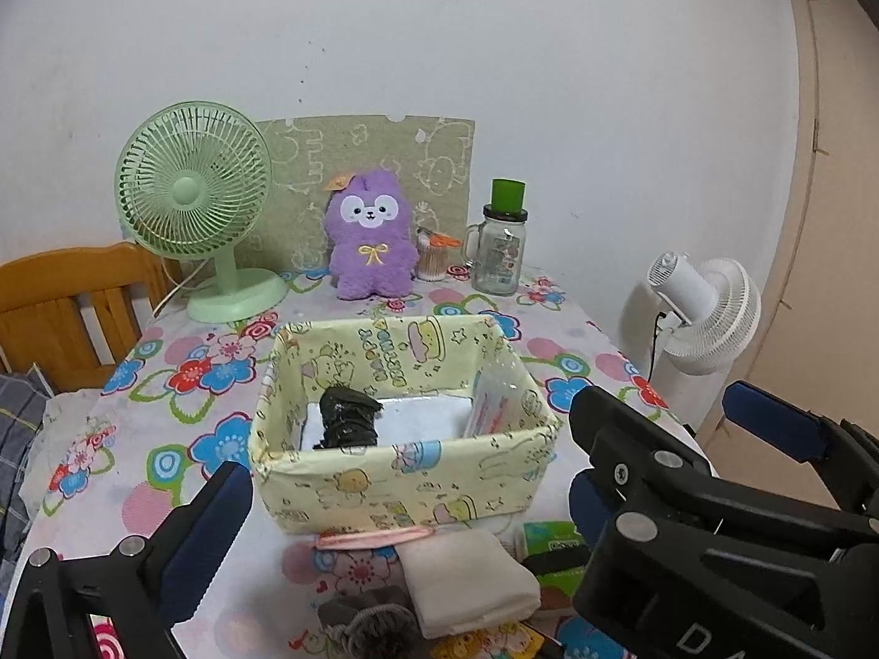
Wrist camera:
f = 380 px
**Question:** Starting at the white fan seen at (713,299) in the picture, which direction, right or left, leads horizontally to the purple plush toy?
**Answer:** left

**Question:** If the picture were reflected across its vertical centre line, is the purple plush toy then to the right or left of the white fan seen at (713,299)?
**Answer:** right

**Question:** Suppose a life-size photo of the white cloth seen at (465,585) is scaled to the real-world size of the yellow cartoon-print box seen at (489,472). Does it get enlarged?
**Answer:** yes

